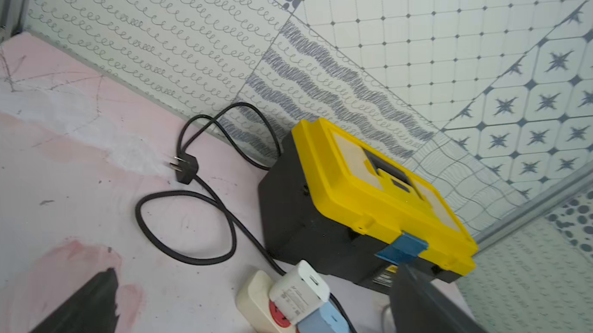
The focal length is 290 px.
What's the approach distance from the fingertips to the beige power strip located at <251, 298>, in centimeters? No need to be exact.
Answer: 16 cm
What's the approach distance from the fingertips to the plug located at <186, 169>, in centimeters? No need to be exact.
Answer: 29 cm
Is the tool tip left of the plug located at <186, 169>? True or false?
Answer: False
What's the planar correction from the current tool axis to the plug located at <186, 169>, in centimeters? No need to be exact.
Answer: 10 cm left, then 16 cm down
